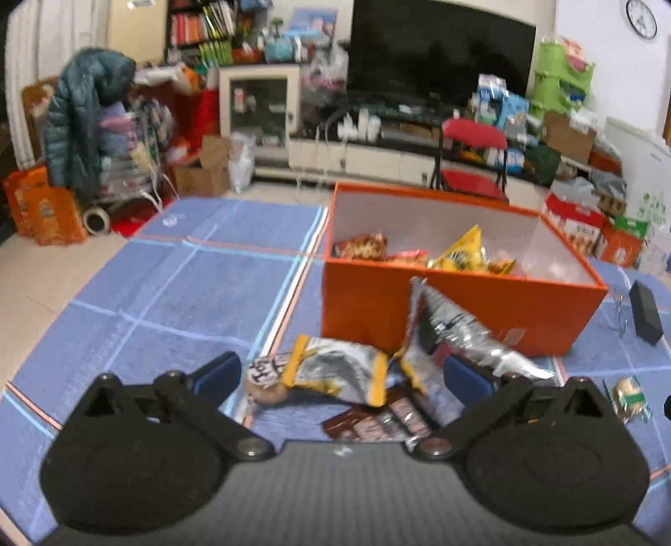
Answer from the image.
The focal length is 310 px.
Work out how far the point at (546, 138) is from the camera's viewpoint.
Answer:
Around 133.3cm.
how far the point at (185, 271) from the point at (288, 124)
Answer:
Best guess: 142.5cm.
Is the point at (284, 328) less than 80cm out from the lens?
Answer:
Yes
